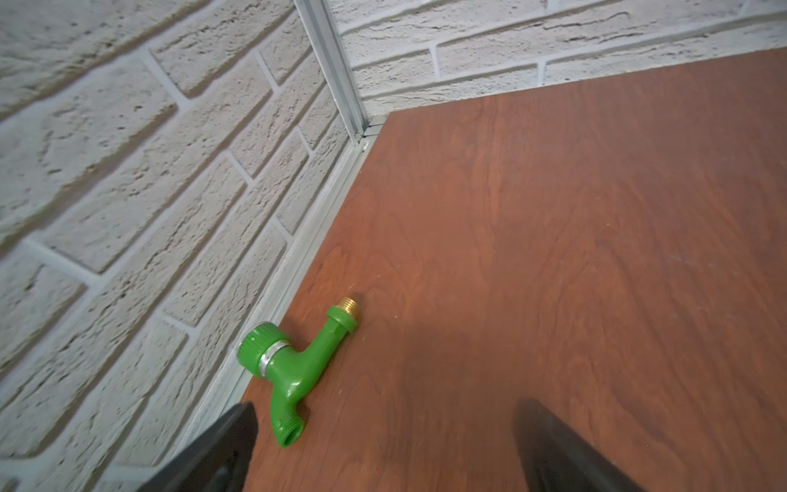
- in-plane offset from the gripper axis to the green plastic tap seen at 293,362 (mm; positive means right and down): [-74, 81]
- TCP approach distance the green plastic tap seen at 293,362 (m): 0.093
